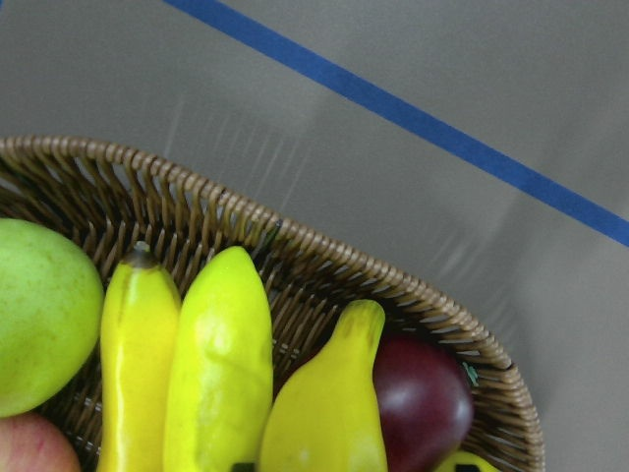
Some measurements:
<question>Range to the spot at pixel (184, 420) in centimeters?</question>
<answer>14</answer>
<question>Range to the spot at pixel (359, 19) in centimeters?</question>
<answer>19</answer>
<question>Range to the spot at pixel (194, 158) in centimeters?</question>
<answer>20</answer>
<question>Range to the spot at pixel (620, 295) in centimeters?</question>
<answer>22</answer>
